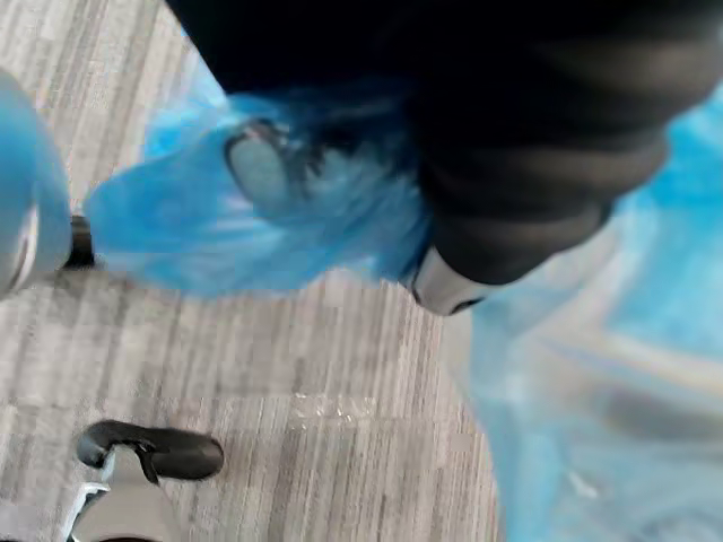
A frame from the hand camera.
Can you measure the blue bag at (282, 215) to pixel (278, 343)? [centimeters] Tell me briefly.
approx 56.1 cm
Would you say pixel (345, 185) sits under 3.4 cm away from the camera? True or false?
False
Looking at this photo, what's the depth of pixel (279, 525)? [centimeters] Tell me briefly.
Roughly 60.0 cm.
